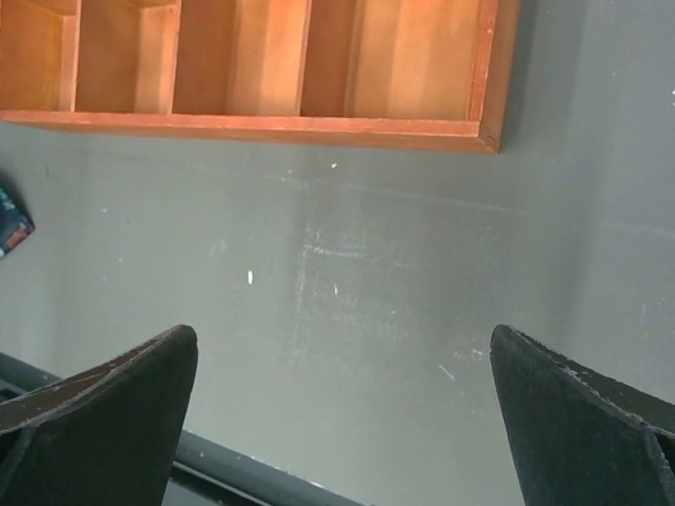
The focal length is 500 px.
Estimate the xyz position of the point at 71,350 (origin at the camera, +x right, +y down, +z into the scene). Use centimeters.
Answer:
(-21.5, 7.9, 40.4)

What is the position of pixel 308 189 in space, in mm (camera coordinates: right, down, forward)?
(-17, -38, 299)

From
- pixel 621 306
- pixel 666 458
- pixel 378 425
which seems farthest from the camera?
pixel 378 425

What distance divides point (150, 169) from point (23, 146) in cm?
14.9

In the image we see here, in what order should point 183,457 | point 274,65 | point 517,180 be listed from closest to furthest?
point 517,180
point 274,65
point 183,457

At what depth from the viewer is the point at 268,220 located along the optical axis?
313 millimetres

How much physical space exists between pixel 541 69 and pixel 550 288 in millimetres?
106

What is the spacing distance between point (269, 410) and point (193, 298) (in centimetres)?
9.2

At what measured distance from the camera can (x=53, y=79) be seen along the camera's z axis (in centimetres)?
38.8

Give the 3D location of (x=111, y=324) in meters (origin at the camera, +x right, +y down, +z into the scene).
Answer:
(-0.172, 0.054, 0.381)

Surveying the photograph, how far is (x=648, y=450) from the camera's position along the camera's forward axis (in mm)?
69

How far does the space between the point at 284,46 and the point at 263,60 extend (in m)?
0.02

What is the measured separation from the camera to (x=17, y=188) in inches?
16.96

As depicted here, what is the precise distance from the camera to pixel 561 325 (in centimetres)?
23.5

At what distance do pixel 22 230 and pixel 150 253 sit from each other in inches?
5.74

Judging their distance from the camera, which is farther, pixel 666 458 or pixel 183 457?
pixel 183 457

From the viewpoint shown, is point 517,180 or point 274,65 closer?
point 517,180

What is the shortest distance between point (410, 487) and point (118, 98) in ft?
1.03

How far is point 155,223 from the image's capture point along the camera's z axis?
0.36 metres

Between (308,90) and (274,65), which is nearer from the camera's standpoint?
(308,90)

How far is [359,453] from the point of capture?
0.29m

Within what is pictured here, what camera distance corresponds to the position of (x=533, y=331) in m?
0.24

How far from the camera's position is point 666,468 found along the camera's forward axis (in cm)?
6.5
